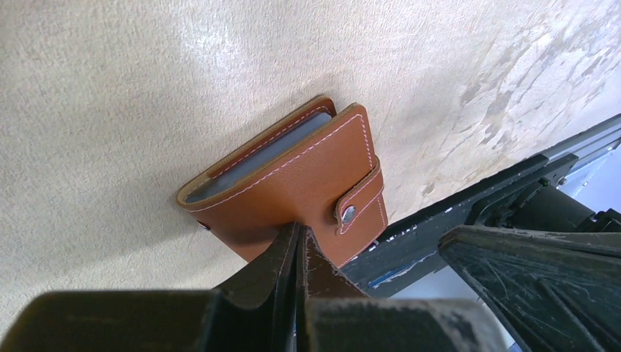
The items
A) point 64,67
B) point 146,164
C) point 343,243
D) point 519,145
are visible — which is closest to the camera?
point 64,67

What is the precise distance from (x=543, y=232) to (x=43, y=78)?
173 millimetres

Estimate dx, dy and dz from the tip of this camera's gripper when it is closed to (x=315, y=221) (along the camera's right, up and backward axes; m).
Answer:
(0.008, 0.004, 0.003)

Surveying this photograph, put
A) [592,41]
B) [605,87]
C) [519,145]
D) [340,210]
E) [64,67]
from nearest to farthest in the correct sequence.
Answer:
[64,67]
[340,210]
[592,41]
[519,145]
[605,87]

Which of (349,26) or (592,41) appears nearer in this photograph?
(349,26)

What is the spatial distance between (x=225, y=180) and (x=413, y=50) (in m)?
0.101

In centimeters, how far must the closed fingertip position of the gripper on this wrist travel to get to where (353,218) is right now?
3.0

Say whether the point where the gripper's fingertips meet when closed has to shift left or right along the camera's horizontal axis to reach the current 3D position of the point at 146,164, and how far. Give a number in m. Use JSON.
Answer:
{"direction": "left", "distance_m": 0.050}

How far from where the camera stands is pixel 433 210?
275mm

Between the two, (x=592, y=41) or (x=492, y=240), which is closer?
(x=492, y=240)

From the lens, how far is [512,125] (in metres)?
0.255

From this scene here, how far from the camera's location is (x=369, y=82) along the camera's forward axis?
0.140 m

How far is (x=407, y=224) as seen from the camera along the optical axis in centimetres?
26.1

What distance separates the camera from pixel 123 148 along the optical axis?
3.94 inches

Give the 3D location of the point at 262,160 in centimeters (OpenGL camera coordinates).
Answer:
(-2.1, 0.7, -12.3)

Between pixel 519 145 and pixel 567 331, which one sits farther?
pixel 519 145

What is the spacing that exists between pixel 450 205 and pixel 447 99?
133 mm

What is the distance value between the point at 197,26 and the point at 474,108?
179 millimetres

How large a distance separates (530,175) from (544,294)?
0.923ft

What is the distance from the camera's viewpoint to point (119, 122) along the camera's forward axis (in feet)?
0.311

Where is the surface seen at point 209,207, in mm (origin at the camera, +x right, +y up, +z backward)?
(-38, -11, -114)

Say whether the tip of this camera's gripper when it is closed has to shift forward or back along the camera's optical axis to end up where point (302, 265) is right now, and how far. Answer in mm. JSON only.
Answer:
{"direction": "back", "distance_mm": 54}

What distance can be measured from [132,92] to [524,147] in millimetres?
333

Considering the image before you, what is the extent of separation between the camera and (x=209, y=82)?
0.102m

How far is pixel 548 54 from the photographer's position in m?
0.213

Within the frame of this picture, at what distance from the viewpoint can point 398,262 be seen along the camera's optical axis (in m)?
0.293

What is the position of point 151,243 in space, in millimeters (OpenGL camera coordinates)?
(-68, -27, -130)
